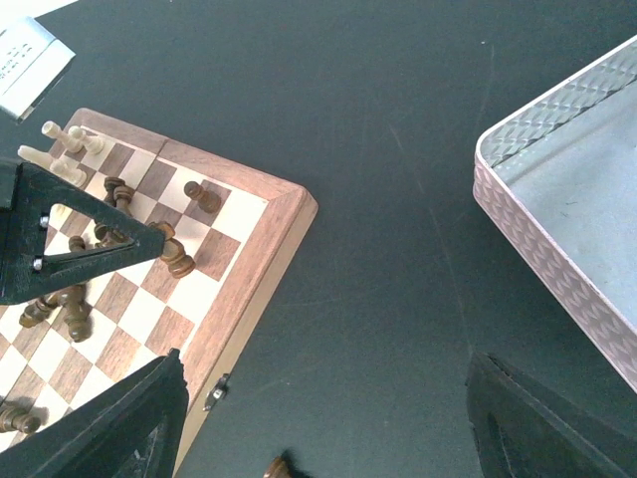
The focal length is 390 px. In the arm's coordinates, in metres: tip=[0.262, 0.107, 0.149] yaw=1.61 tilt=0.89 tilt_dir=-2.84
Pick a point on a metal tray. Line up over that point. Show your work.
Metal tray: pixel (555, 183)
Going straight down, the gripper lands at: (403, 390)
Gap right in the image ≈ 0.099 m
Gap up in the image ≈ 0.112 m
Image right, in the arm's axes = (cos(yaw), sin(yaw)) = (cos(1.61), sin(1.61)) = (-0.039, 0.999)
Image up, in the arm's axes = (-sin(yaw), cos(yaw)) = (-0.999, -0.039)
Move = gap right * image right + gap up * image up = 0.099 * (-0.039, 0.999) + 0.112 * (-0.999, -0.039) = (-0.116, 0.095) m
New position = tip + move = (0.262, 0.107) + (-0.116, 0.095) = (0.146, 0.202) m
Distance to move = sqrt((-0.116)^2 + 0.095^2) = 0.150 m
Lined up before moving (within 0.02 m)? 0.150 >= 0.02, so no
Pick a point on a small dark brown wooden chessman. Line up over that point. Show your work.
Small dark brown wooden chessman: pixel (209, 201)
Going straight down, the gripper lands at: (403, 390)
Gap right in the image ≈ -0.118 m
Gap up in the image ≈ 0.124 m
Image right, in the arm's axes = (cos(yaw), sin(yaw)) = (cos(1.61), sin(1.61)) = (-0.039, 0.999)
Image up, in the arm's axes = (-sin(yaw), cos(yaw)) = (-0.999, -0.039)
Move = gap right * image right + gap up * image up = -0.118 * (-0.039, 0.999) + 0.124 * (-0.999, -0.039) = (-0.119, -0.123) m
New position = tip + move = (0.262, 0.107) + (-0.119, -0.123) = (0.143, -0.016) m
Distance to move = sqrt((-0.119)^2 + (-0.123)^2) = 0.171 m
Lined up before moving (within 0.02 m)? 0.171 >= 0.02, so no
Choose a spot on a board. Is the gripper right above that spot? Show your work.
Board: pixel (146, 313)
Going straight down, the gripper lands at: (403, 390)
Gap right in the image ≈ -0.169 m
Gap up in the image ≈ 0.051 m
Image right, in the arm's axes = (cos(yaw), sin(yaw)) = (cos(1.61), sin(1.61)) = (-0.039, 0.999)
Image up, in the arm's axes = (-sin(yaw), cos(yaw)) = (-0.999, -0.039)
Move = gap right * image right + gap up * image up = -0.169 * (-0.039, 0.999) + 0.051 * (-0.999, -0.039) = (-0.044, -0.171) m
New position = tip + move = (0.262, 0.107) + (-0.044, -0.171) = (0.218, -0.064) m
Distance to move = sqrt((-0.044)^2 + (-0.171)^2) = 0.177 m
Lined up (within 0.02 m)? 0.177 >= 0.02, so no
